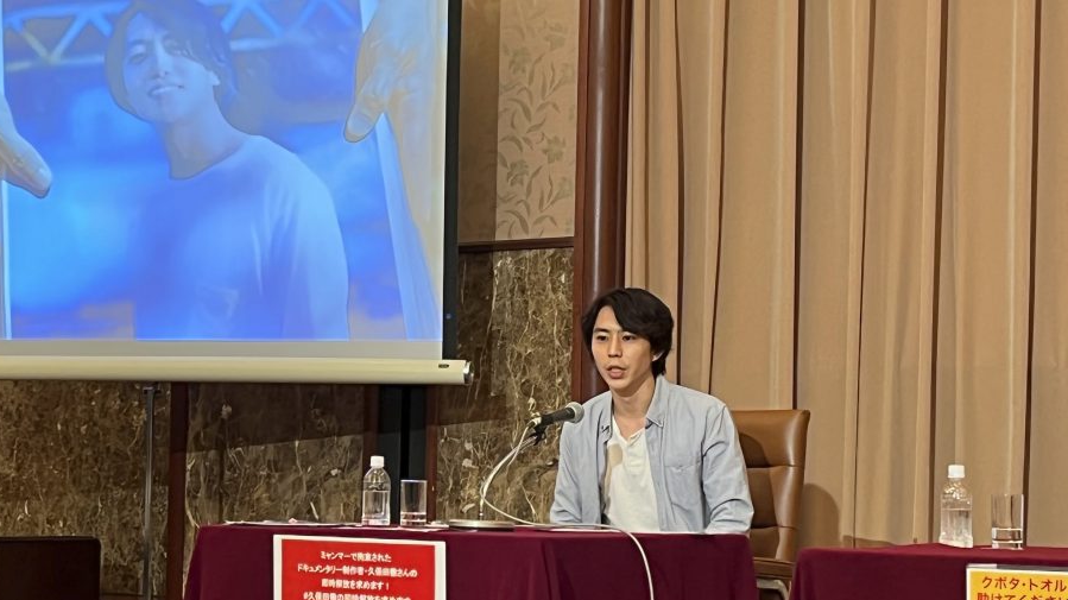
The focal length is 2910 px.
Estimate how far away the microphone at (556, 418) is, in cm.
578.4
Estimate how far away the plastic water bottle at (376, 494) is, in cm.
586.8
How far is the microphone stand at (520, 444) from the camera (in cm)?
564.9
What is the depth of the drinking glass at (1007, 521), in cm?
501.5
